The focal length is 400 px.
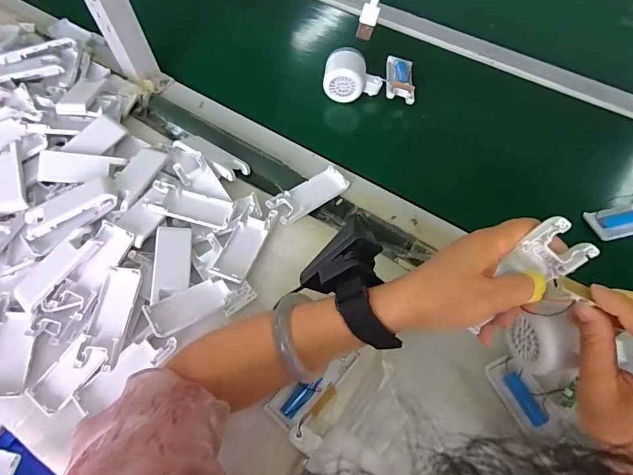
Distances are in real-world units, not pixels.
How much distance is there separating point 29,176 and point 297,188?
32.6 centimetres

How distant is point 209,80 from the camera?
0.678 meters

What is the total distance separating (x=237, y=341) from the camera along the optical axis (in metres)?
0.420

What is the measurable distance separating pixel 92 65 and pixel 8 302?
397 millimetres

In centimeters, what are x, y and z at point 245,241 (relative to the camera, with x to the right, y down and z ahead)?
(-8.1, 0.5, 46.4)

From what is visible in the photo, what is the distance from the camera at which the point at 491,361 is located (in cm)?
39.8

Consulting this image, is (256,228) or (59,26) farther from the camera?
(59,26)

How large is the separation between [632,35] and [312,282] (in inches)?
28.81

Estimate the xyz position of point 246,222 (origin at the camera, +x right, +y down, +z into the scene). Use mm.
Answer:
(-83, -17, 477)

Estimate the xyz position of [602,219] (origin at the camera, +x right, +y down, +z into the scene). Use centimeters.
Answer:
(33.8, -2.1, 47.6)

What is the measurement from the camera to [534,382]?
38.4 centimetres

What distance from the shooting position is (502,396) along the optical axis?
15.46 inches

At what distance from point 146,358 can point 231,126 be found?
1.091ft

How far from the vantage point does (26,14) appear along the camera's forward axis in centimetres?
83.0

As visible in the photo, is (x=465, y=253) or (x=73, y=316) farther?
(x=73, y=316)

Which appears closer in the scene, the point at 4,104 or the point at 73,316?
the point at 73,316

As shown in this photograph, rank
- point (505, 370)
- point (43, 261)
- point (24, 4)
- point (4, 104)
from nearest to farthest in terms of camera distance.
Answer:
1. point (505, 370)
2. point (43, 261)
3. point (4, 104)
4. point (24, 4)

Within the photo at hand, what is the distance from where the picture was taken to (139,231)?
18.01 inches

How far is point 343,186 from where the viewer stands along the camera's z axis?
20.23 inches

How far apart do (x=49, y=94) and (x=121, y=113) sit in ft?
0.321

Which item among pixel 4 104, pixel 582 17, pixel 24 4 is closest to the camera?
pixel 4 104

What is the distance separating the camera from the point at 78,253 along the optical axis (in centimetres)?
43.9

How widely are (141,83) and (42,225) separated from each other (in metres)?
0.274
